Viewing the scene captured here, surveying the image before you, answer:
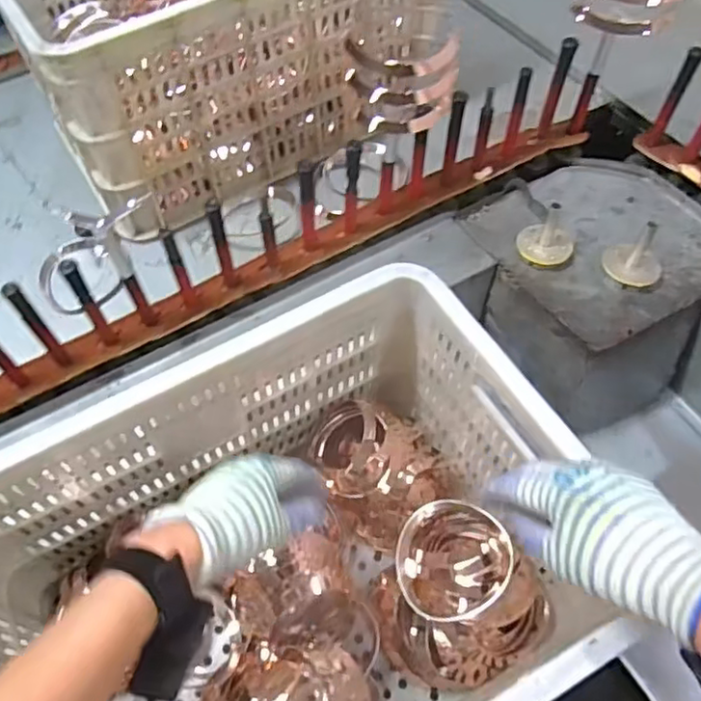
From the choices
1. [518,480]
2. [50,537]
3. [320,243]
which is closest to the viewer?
[518,480]

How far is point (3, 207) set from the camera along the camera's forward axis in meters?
0.823

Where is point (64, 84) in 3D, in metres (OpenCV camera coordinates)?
(-0.289, -0.269, 0.602)

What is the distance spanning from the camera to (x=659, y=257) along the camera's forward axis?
76.7cm

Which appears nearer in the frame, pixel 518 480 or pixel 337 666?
pixel 518 480

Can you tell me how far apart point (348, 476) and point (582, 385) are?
0.289 meters

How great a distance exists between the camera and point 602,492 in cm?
43.3

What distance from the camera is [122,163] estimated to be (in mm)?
701

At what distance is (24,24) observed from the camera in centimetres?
58.6

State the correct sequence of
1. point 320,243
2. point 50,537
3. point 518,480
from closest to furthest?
point 518,480 < point 50,537 < point 320,243

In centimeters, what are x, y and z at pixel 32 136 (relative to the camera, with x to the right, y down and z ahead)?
(-48.2, -32.4, 90.6)

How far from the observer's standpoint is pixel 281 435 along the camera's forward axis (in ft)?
2.446

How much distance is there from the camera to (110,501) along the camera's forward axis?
2.143 feet

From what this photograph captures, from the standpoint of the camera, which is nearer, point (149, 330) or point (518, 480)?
point (518, 480)

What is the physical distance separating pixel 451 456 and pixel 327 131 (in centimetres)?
45.1

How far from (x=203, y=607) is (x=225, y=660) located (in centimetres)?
30.3

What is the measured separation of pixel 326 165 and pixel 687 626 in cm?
66.0

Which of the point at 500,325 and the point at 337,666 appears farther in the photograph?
the point at 500,325

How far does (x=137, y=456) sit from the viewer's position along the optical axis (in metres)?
0.615

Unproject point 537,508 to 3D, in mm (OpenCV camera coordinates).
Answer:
(128, 108, 458)

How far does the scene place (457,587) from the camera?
65.9cm

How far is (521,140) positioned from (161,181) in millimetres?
481

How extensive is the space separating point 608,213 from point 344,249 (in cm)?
33.9
